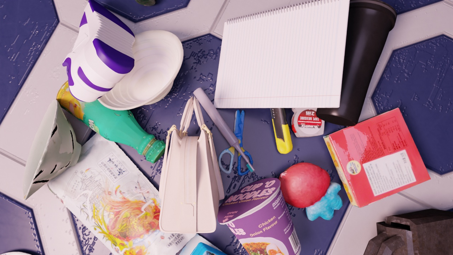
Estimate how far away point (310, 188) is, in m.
0.562
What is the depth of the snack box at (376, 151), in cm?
60.6
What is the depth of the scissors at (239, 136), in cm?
62.1
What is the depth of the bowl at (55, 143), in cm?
57.2
